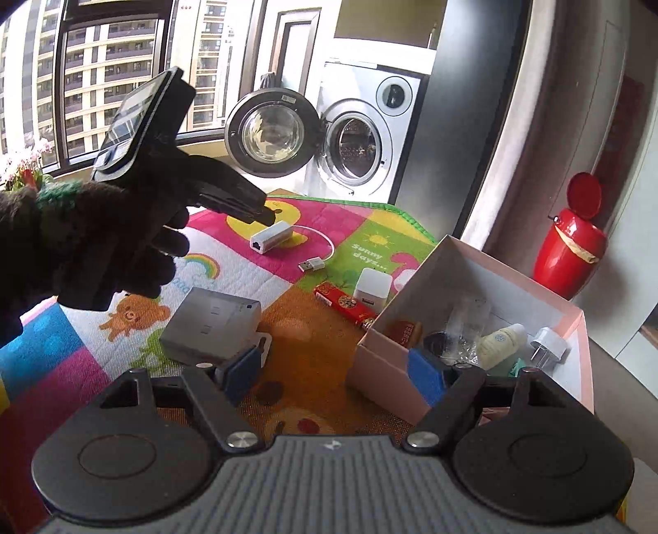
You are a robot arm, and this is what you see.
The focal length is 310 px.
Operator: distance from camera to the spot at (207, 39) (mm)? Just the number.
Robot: 1546
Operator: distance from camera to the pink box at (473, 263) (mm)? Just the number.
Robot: 328
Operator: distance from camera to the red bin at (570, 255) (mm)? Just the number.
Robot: 852
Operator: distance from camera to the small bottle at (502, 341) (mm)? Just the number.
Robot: 268
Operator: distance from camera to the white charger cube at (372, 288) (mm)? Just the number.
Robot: 312
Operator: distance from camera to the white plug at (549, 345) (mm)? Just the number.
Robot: 261
